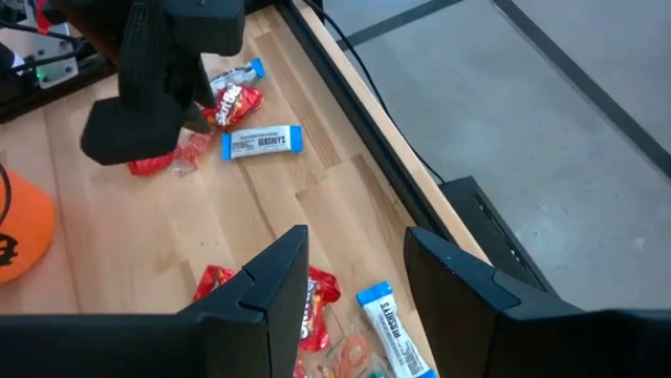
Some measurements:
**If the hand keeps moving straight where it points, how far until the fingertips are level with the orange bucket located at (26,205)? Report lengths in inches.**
8.3in

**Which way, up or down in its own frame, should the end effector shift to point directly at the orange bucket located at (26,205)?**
down

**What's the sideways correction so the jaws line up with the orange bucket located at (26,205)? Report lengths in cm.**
left by 31.6cm

